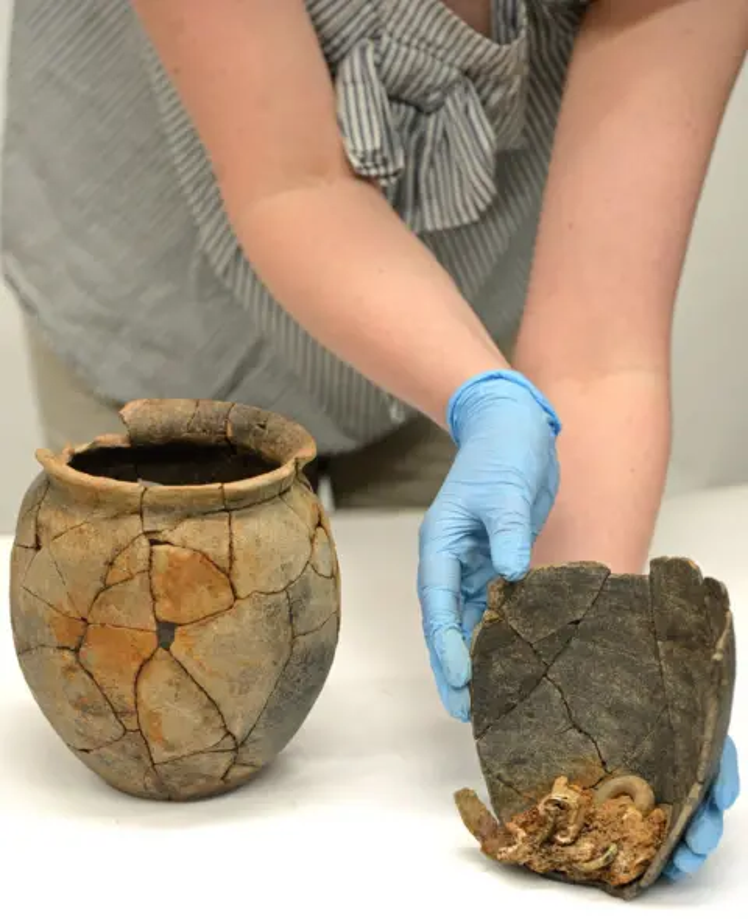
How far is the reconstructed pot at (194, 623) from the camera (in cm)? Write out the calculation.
Endpoints: (173, 399), (173, 800)
True size ≈ 20.7 cm
Apparent size = 800 − 399 = 401 px
Focal length ≈ 2240 px
Depth = focal length × true size / apparent size = 2240 × 20.7 / 401 = 115.6 cm
